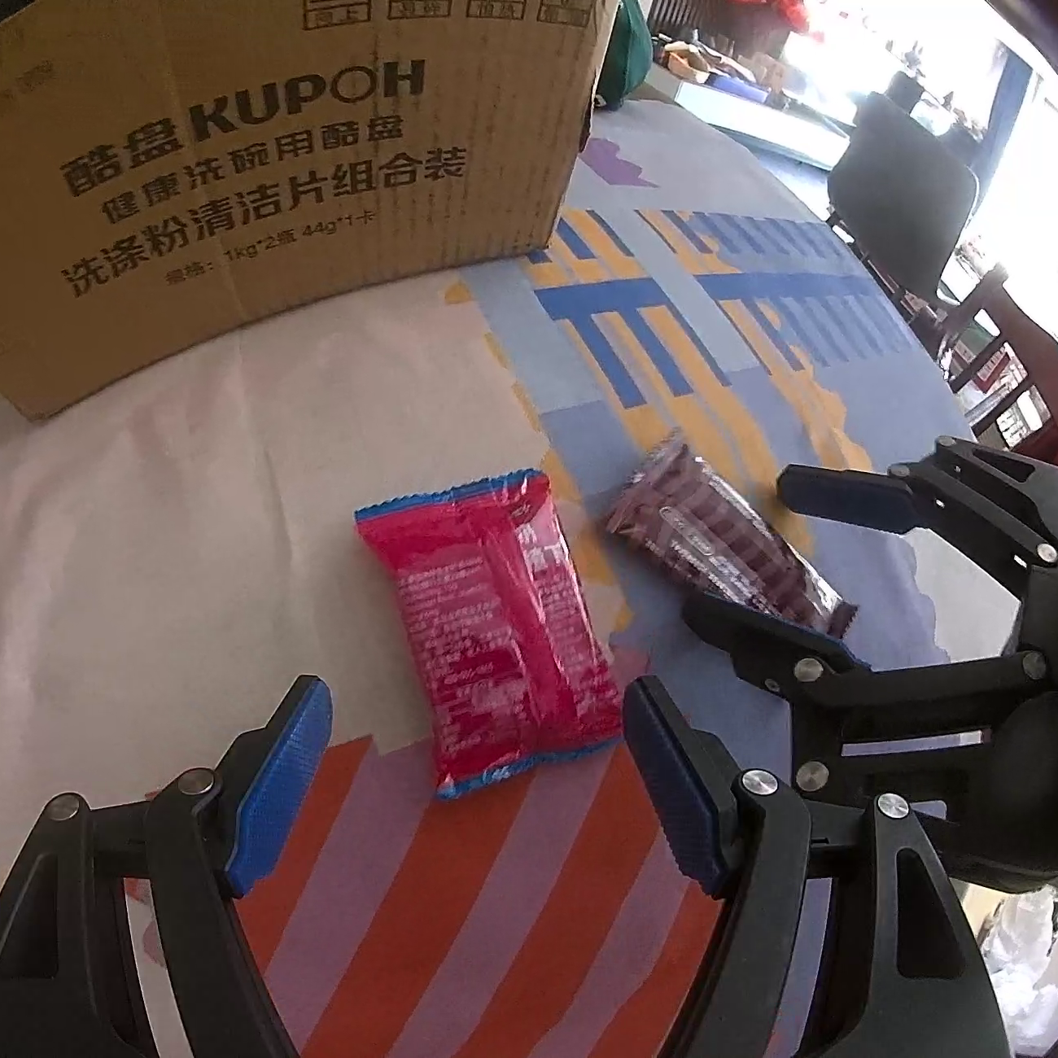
Across the image, toward the red snack packet, which way does the brown carton near (223, 188) need to go? Left or right?
1) right
2) left
1
Does the red snack packet have a width above 9 centimetres?
1) Yes
2) No
2
With respect to the picture, does the brown carton near (223, 188) head down or up to reach the red snack packet?
1) up
2) down
2
